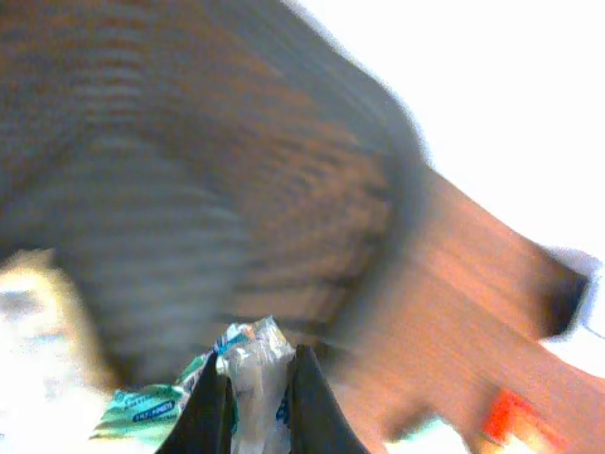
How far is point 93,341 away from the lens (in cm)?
39.0

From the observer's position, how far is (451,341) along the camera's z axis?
1.939 feet

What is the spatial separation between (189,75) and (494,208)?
48.8 centimetres

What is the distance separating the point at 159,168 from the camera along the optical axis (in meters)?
0.474

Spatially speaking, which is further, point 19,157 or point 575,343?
point 575,343

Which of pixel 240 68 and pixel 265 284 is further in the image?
pixel 240 68

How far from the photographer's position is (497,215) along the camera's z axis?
0.660m

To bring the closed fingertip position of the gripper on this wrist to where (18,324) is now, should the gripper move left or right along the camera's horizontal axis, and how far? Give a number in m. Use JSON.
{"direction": "left", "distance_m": 0.252}

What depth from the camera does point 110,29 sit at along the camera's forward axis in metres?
0.491

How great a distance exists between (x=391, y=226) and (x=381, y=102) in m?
0.174

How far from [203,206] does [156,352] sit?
17.4 centimetres

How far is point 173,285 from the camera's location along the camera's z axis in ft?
1.465

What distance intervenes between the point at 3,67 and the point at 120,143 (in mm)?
151

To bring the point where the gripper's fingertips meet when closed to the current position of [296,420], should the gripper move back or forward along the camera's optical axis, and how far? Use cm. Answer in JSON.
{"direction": "back", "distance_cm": 3.0}

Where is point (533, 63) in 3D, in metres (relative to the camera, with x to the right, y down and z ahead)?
(0.239, -0.169, 0.444)

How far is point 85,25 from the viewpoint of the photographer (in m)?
0.478

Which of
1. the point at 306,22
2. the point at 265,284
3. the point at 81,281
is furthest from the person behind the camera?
the point at 306,22

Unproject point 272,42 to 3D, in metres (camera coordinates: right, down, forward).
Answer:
(-0.043, -0.262, 0.579)

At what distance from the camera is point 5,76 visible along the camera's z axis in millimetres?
427

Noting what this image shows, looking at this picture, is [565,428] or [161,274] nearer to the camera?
[161,274]

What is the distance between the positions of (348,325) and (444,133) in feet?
0.953

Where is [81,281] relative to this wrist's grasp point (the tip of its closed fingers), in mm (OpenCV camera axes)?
(-220, 23, 310)

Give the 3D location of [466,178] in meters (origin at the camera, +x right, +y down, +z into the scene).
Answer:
(0.241, -0.071, 0.625)

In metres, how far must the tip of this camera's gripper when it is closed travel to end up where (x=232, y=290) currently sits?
0.391

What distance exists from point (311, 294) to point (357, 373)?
11.4 cm

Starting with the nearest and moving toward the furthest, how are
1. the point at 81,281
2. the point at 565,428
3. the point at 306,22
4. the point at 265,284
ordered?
the point at 81,281, the point at 265,284, the point at 306,22, the point at 565,428

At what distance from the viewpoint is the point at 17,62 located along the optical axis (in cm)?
43.5
